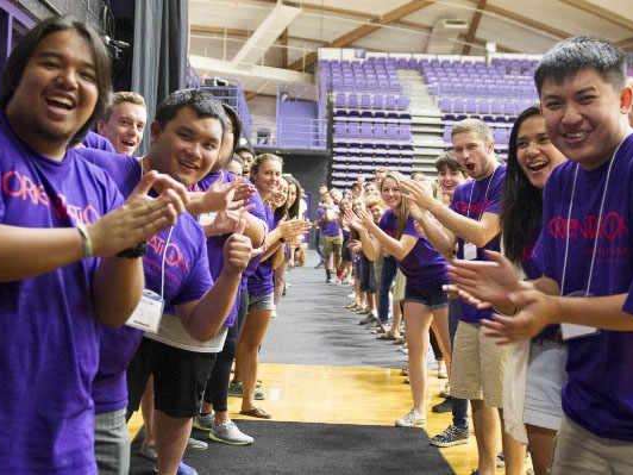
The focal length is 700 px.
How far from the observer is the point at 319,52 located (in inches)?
901

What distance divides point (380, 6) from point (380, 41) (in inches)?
110

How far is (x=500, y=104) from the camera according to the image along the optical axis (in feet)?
64.2

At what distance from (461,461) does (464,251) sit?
118cm

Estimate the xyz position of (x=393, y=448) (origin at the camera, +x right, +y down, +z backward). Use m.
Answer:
(0.43, 1.17, -3.87)

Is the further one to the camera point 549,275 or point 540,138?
point 540,138

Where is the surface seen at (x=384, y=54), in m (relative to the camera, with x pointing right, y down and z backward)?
(2.28, -6.09, -23.18)

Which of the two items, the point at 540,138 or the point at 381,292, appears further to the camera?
the point at 381,292

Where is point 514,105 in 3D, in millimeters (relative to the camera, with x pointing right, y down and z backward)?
(5636, -3756, -19643)

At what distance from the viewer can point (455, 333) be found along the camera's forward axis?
3.47 m

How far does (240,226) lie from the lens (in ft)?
7.37

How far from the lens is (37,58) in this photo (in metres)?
1.40

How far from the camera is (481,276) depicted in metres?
1.51

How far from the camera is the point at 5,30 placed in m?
3.95

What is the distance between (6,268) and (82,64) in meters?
0.46

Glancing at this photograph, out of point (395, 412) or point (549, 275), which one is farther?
point (395, 412)

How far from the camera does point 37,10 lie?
4.17m

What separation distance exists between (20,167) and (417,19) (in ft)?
77.2

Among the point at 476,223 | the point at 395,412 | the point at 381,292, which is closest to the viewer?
the point at 476,223

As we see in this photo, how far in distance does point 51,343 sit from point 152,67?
505 cm

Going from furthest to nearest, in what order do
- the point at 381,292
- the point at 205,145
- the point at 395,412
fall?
the point at 381,292, the point at 395,412, the point at 205,145

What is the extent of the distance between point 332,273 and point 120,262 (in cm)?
1428

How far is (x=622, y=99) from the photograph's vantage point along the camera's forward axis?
1700 mm
